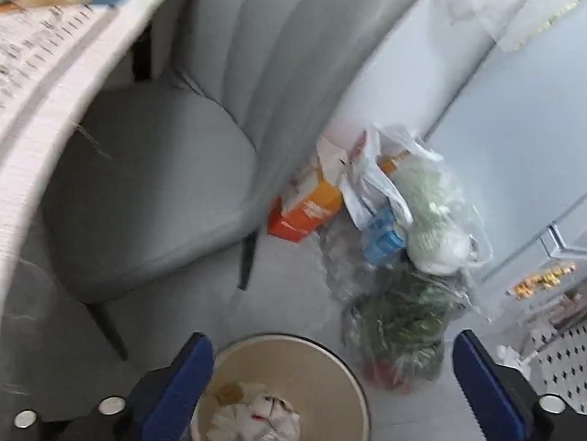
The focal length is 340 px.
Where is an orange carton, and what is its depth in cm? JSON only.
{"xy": [310, 199], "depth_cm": 91.6}
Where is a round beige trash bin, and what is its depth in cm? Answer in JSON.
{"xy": [295, 368], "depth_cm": 52.6}
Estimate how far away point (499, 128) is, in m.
0.745
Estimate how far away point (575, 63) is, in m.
0.518
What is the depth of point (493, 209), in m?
0.773
